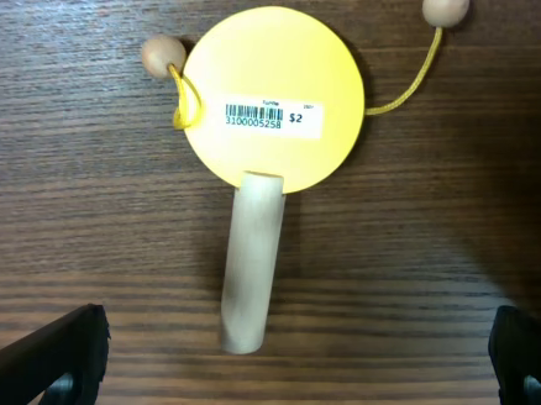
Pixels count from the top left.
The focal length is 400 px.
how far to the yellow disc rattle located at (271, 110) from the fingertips 56 mm
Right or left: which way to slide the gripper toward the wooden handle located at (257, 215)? left
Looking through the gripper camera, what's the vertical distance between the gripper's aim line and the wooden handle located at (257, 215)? up: 14 mm
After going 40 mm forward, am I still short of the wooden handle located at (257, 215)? no
